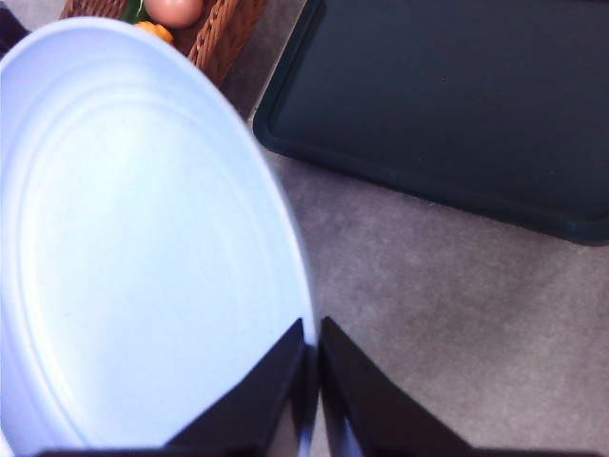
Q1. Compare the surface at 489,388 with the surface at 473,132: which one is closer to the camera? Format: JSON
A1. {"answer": "surface at 489,388"}

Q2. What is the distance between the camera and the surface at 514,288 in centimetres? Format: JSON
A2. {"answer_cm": 25.0}

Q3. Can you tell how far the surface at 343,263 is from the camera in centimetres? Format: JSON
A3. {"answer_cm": 29.4}

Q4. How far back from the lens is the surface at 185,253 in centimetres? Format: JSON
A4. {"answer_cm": 15.0}

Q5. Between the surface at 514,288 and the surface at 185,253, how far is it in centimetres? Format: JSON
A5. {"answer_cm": 19.2}

